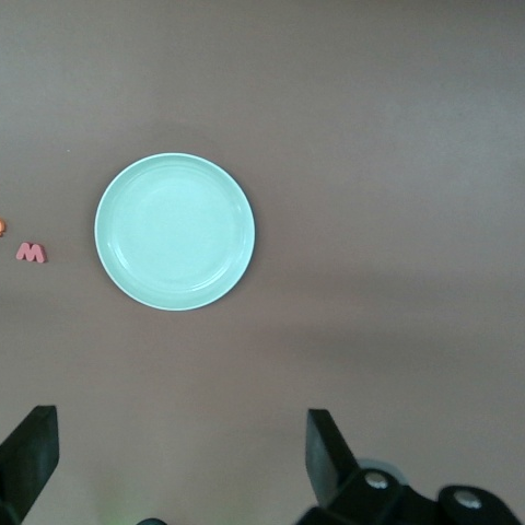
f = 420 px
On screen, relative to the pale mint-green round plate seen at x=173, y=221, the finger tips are lower.
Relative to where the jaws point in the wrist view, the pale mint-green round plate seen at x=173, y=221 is 7 cm up.
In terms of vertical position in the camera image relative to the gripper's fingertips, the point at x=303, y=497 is further down.
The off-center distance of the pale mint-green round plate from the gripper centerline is 4 cm left.
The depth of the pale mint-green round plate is 54 cm.
